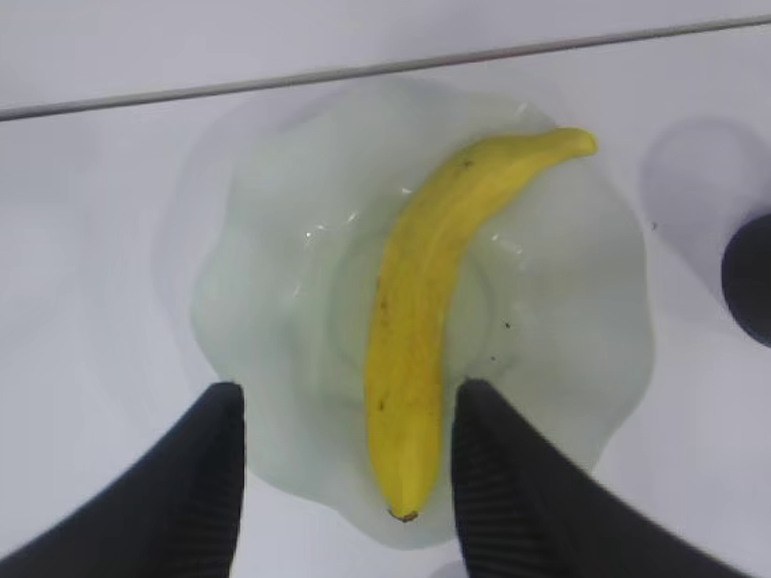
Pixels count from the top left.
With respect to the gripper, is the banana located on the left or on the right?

right

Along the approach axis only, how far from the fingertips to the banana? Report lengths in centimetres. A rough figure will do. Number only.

22

